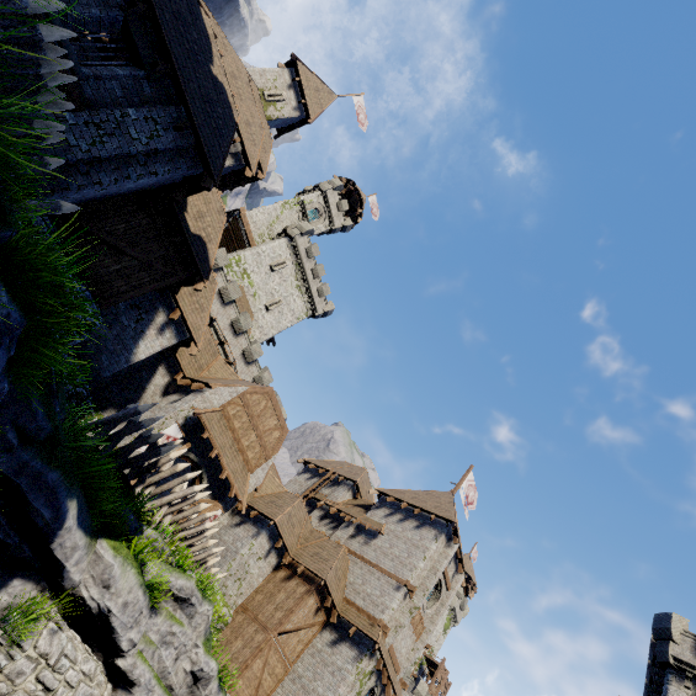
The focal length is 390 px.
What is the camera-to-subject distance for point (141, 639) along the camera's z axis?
9.47m

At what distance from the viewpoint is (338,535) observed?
28.0 meters

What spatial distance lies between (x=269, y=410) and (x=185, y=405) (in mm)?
4921

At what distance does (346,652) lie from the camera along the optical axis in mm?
20793

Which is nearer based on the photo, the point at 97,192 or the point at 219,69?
the point at 97,192

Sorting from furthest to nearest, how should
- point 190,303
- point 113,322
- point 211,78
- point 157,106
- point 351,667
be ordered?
1. point 351,667
2. point 190,303
3. point 113,322
4. point 211,78
5. point 157,106

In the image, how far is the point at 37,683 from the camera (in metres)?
7.50

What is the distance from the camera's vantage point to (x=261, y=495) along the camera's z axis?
2568 cm

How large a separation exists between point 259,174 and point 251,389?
12.5 m

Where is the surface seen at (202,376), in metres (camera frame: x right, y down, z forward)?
(-8.17, 1.64, 22.15)

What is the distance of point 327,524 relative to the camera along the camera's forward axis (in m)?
29.5

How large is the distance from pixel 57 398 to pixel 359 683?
21.6 metres

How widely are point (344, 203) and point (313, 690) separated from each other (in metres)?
51.8

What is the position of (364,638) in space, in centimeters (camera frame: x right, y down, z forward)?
(91, 1625, 2123)

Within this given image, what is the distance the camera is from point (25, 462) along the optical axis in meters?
6.23

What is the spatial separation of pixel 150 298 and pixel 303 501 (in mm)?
17273

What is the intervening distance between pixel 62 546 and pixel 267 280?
39.7 metres

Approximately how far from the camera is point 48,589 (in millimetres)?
7902

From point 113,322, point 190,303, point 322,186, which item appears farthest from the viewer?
point 322,186

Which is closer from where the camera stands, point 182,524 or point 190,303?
point 182,524

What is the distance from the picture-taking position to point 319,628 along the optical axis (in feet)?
72.0

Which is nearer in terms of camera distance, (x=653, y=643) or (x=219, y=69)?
(x=219, y=69)

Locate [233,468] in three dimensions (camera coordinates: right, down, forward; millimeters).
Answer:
(-5837, 6203, 19865)
